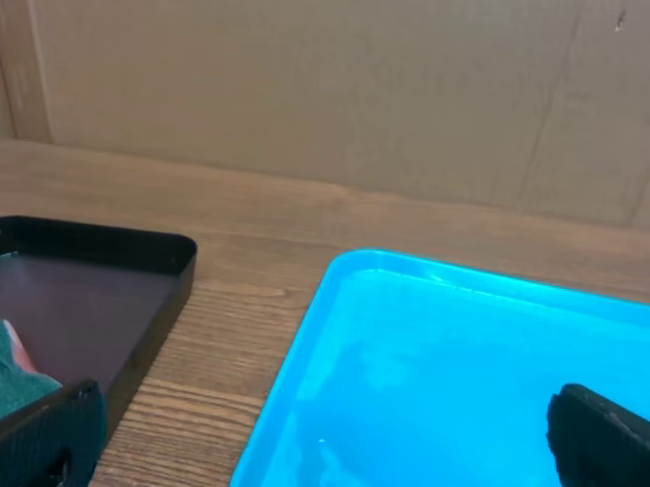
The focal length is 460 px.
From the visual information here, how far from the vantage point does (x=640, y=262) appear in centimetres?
51.0

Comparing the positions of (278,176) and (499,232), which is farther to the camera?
(278,176)

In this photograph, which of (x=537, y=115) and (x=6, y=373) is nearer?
(x=6, y=373)

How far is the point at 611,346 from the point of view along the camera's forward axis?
0.375m

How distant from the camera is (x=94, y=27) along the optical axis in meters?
0.587

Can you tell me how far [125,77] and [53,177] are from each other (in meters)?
0.163

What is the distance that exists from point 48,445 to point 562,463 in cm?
9.6

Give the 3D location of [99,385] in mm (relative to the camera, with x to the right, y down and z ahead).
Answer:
(-144, 91, 295)

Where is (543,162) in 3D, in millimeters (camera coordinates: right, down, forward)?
(276, -103, 576)

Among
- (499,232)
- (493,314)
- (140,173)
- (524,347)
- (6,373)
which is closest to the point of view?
(6,373)

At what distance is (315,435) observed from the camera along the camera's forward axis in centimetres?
27.9

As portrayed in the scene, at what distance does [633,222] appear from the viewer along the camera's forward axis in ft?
1.950

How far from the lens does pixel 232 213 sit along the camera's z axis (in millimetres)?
526

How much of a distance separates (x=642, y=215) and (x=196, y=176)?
0.584 metres

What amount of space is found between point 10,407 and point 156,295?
0.474ft

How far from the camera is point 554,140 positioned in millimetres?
562

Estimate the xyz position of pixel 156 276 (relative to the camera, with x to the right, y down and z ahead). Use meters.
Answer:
(-0.146, 0.029, 0.400)

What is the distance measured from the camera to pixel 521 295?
1.378ft

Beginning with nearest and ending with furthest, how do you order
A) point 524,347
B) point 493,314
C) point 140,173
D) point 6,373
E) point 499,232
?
point 6,373 → point 524,347 → point 493,314 → point 499,232 → point 140,173

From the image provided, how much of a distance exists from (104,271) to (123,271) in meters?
0.016

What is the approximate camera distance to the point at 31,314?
13.58 inches

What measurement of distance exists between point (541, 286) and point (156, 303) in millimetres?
338

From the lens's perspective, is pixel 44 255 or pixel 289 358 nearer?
pixel 289 358
